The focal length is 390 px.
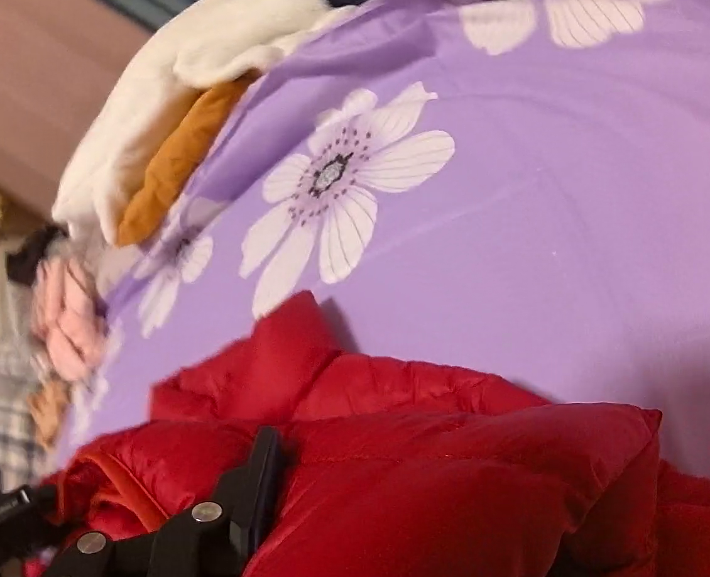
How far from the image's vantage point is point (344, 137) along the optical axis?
0.407 metres

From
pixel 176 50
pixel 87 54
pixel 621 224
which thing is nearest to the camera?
pixel 621 224

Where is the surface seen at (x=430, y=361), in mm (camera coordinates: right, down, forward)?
(41, 38, 209)

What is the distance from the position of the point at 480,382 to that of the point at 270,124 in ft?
1.199

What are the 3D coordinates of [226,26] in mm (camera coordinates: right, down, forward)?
(-156, -358, 424)

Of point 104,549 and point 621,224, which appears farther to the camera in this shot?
point 621,224

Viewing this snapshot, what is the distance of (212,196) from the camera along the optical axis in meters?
0.476

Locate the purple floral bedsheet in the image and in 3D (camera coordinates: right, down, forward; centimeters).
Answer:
[603,212], at (12.9, -4.4, 17.6)

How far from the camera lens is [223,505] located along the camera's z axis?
76mm

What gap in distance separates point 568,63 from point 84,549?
1.211 feet

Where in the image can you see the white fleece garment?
(195,56)

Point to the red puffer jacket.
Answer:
[416,539]

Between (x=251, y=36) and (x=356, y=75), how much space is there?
0.168m

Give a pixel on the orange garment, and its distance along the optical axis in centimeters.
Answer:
(176,161), 48.8 centimeters

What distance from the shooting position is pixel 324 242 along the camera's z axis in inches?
13.23

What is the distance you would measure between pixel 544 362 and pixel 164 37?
0.621 meters

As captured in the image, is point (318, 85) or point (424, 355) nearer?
point (424, 355)

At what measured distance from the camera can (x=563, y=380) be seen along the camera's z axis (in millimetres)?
154

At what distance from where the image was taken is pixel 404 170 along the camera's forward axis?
0.308 meters

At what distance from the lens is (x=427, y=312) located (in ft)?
0.743

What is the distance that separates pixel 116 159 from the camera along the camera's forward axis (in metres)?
0.481
